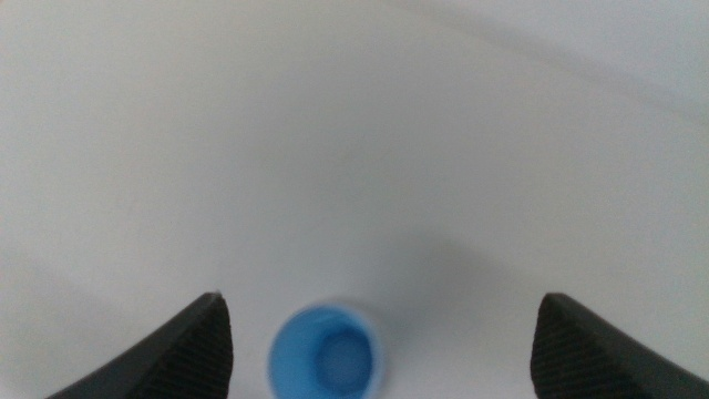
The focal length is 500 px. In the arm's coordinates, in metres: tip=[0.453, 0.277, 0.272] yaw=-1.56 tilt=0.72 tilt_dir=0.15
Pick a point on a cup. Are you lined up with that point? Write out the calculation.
Cup: at (329, 355)
Going straight down, the gripper lands at: (406, 372)
Error right in the image: about -0.056 m
Error up in the image: about 0.012 m
Image right, in the arm's axes = (cos(yaw), sin(yaw)) = (cos(-1.56), sin(-1.56)) = (0.011, -1.000)
Image up, in the arm's axes = (-sin(yaw), cos(yaw)) = (1.000, 0.011)
Move = error right * image right + error up * image up = -0.056 * (0.011, -1.000) + 0.012 * (1.000, 0.011) = (0.011, 0.056) m
Goal = tip + move = (0.453, 0.277) + (0.011, 0.056) = (0.464, 0.333) m
Length of the move = sqrt(0.011^2 + 0.056^2) = 0.057 m
Lined up (within 0.02 m)? 0.057 >= 0.02, so no
